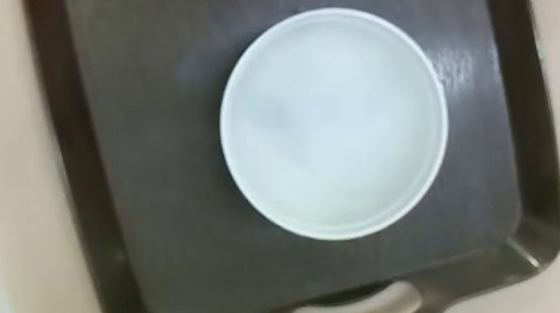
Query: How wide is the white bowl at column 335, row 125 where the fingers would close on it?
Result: About 11.9 cm.
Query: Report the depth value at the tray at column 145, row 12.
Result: About 30.6 cm.
